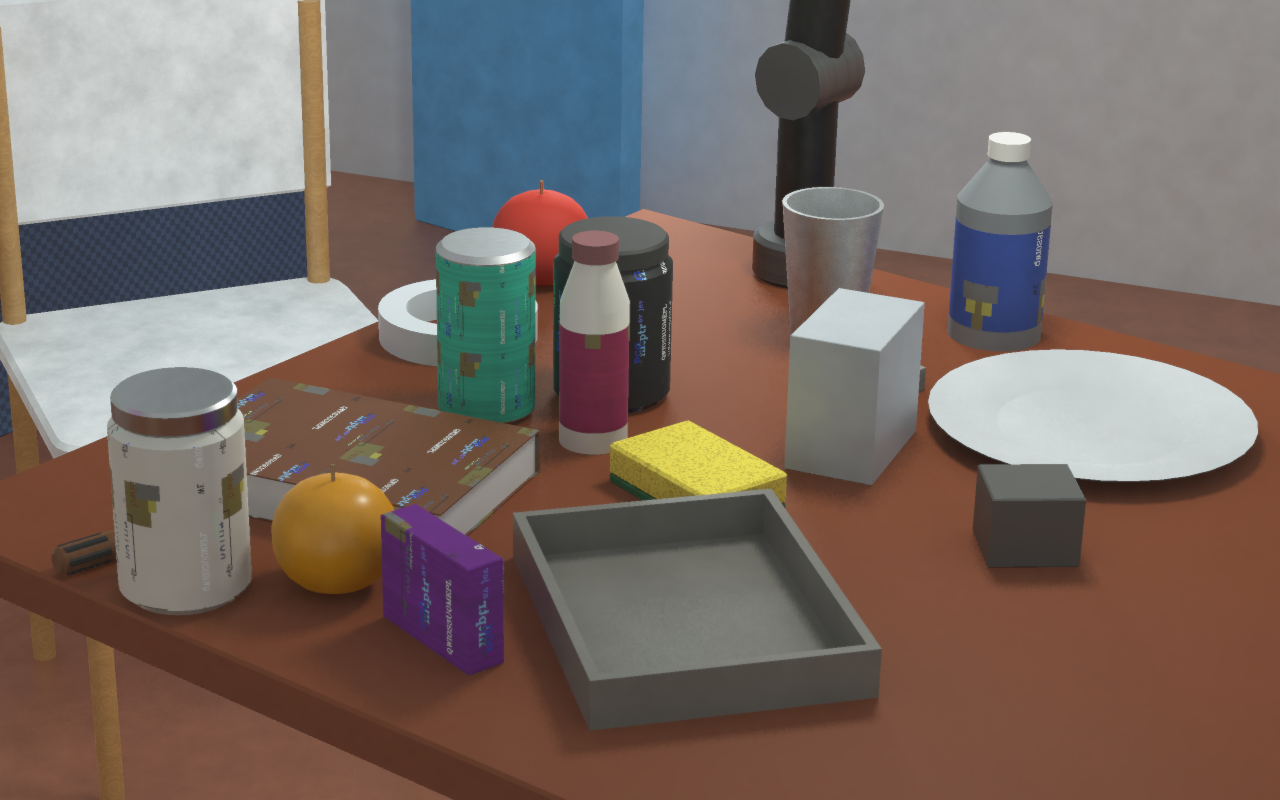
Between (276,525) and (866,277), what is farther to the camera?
(866,277)

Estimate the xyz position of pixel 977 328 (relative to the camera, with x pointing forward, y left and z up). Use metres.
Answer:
(1.787, -0.246, 0.052)

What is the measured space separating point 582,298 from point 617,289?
24mm

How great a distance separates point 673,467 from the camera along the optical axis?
1532 millimetres

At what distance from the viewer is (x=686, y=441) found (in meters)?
1.568

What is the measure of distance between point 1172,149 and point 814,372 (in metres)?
2.912

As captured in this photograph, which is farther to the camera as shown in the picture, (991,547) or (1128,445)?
(1128,445)

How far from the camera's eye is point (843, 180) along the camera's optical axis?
4.568m

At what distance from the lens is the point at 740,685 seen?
1.306 meters

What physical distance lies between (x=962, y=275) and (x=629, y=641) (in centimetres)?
52.4

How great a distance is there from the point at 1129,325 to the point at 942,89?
1.824 ft

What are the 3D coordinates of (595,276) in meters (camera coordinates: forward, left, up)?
(1.571, 0.028, 0.079)

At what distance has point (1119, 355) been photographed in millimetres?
1749

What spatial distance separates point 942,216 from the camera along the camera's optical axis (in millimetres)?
4524

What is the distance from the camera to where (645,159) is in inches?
184.99

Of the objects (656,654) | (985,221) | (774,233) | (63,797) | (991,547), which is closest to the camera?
(656,654)

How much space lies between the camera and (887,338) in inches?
61.33
